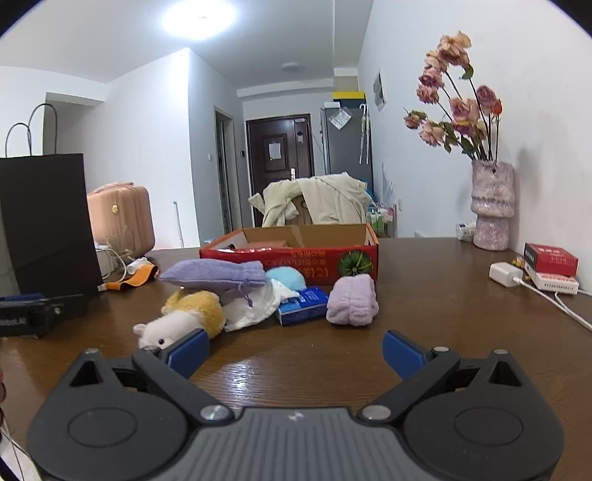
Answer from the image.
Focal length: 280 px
which nearer pixel column 228, row 300 vs pixel column 242, row 224	pixel column 228, row 300
distance from pixel column 248, row 195 to pixel column 289, row 96	1.98 meters
camera-to-pixel column 365, row 394 distance	0.22 meters
